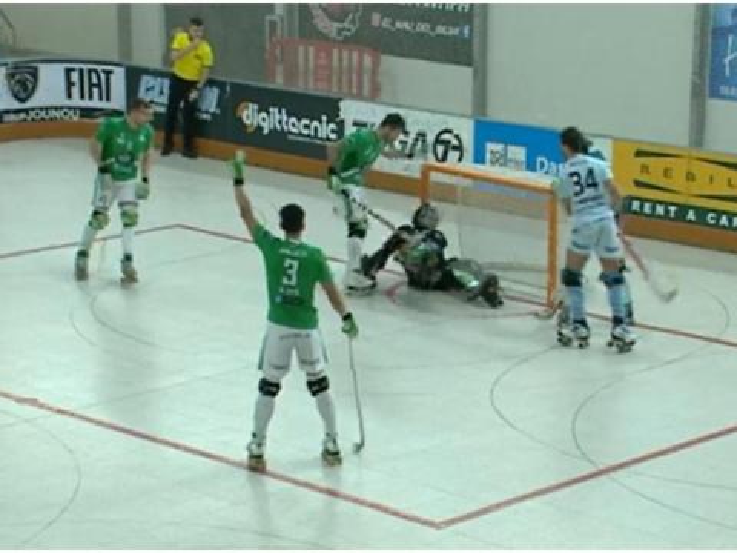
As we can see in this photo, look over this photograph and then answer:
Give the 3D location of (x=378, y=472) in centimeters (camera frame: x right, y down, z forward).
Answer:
(7, 138, 1443)

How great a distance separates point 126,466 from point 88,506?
894 mm

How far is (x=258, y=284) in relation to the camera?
20369 millimetres

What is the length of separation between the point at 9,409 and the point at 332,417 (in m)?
3.03

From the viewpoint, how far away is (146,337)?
18.2 meters

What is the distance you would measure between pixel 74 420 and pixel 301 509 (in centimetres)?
276

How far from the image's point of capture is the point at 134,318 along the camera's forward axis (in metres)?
18.9

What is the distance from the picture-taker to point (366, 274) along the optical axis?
20.0 metres

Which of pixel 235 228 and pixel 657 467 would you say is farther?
pixel 235 228

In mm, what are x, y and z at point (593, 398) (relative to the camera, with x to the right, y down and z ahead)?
(1789, 971, 16339)

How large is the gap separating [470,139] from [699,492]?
10.7m

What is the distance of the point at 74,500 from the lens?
542 inches

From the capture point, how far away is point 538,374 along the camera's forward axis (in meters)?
17.1

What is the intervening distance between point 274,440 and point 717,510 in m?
3.39

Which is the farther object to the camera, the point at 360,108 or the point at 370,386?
the point at 360,108

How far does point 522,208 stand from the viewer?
2001 cm

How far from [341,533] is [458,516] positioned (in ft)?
2.79

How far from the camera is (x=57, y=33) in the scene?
35156 millimetres

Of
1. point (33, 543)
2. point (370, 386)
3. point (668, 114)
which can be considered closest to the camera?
point (33, 543)

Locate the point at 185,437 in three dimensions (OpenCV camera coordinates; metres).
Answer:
(-1.36, 1.19, 15.24)

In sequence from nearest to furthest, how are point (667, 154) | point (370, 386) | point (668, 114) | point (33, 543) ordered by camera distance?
point (33, 543)
point (370, 386)
point (667, 154)
point (668, 114)

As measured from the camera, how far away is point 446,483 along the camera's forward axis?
46.6 feet

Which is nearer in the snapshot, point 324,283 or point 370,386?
point 324,283
